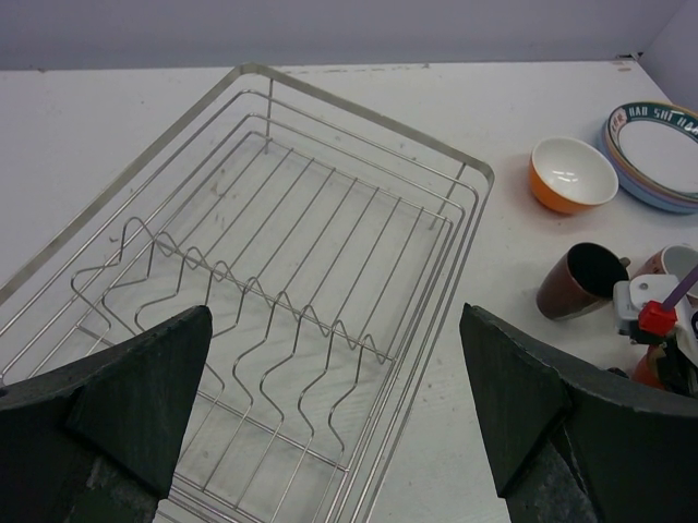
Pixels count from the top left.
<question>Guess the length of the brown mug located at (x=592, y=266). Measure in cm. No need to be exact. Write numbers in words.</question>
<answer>nine centimetres</answer>
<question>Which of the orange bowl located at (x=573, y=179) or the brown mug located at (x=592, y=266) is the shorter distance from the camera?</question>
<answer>the brown mug</answer>
